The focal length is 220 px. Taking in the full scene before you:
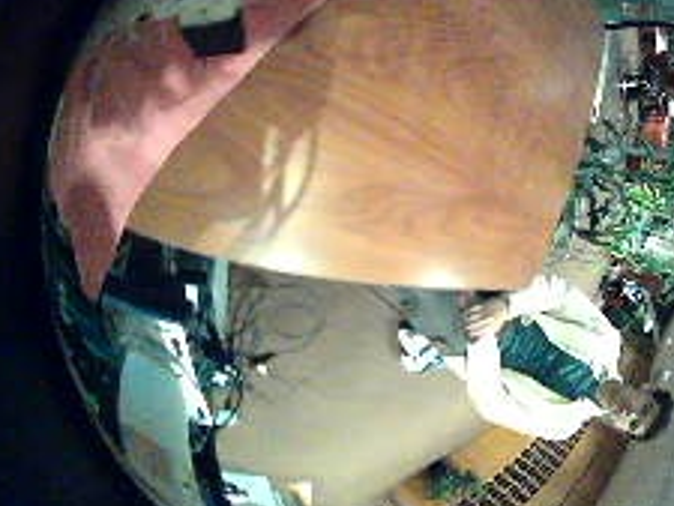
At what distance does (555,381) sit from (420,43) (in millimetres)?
881

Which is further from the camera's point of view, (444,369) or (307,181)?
(444,369)

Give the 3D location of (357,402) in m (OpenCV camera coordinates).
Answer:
(0.052, 1.046, 1.499)

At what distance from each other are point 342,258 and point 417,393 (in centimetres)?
198.6

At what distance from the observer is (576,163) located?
0.197 m

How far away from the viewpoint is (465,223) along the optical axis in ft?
0.639

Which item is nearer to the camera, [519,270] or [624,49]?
[519,270]

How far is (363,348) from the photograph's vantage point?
129.8 centimetres

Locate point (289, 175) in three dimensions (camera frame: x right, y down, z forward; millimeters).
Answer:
(-34, -49, 151)

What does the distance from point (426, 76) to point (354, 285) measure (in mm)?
1030

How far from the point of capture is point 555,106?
15.1 cm

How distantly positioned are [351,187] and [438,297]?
481 millimetres

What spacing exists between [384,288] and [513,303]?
687 mm

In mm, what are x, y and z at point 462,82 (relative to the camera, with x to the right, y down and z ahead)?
(91, -145, 135)

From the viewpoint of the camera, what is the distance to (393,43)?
0.389 feet

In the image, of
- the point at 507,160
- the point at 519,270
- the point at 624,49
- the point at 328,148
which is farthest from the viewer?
the point at 624,49

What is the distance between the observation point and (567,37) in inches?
3.98

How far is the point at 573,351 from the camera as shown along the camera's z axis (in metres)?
0.412

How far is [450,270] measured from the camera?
0.215 metres

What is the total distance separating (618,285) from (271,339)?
20.545 feet

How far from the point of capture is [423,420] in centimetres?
194.2

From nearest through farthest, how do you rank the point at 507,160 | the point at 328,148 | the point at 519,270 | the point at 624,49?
the point at 328,148
the point at 507,160
the point at 519,270
the point at 624,49
